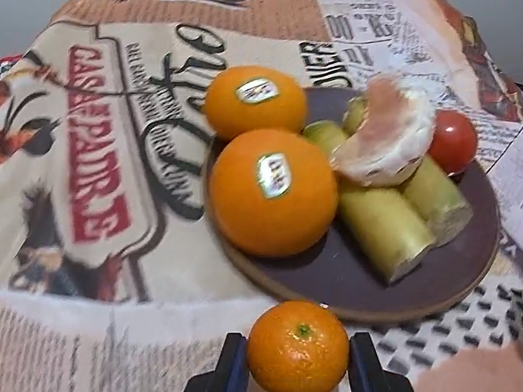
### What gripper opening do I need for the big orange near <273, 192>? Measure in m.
0.062 metres

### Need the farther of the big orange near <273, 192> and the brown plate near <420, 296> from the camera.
The brown plate

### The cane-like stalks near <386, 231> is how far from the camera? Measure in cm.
18.2 centimetres

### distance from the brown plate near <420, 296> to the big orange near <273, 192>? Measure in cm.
9.6 centimetres

